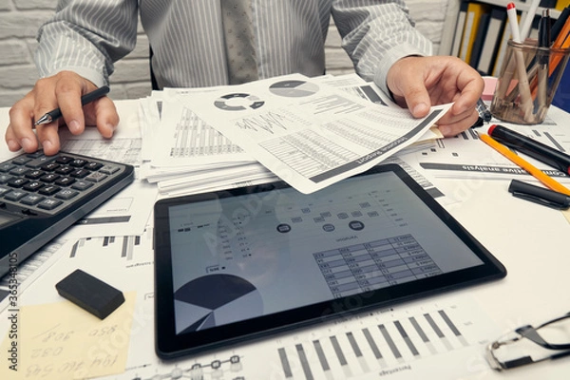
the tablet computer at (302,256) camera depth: 348 mm
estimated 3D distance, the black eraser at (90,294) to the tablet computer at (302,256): 154 mm
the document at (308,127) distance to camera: 503 mm
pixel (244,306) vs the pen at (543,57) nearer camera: Pixel (244,306)
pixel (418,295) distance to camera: 323 mm
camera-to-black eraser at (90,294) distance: 325 mm
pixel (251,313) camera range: 309 mm
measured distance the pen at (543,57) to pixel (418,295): 363 mm
